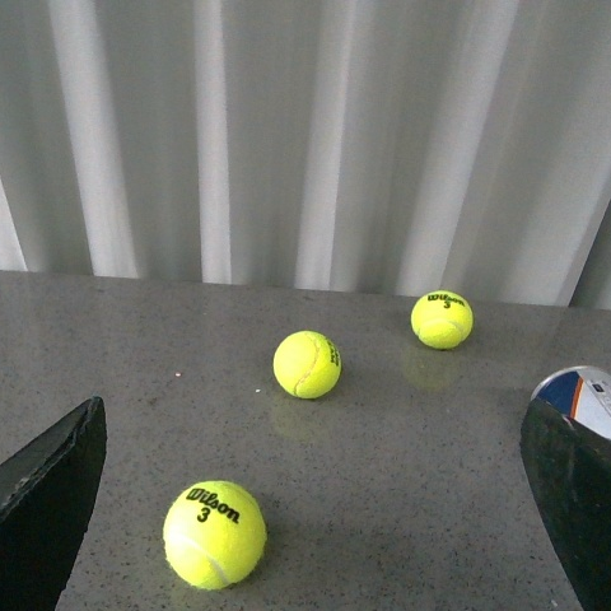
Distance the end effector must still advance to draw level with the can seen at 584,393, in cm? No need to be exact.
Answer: Approximately 22 centimetres.
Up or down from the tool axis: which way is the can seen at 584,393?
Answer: Move the gripper down.
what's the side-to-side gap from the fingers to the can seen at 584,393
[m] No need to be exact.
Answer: 0.23 metres right or so.
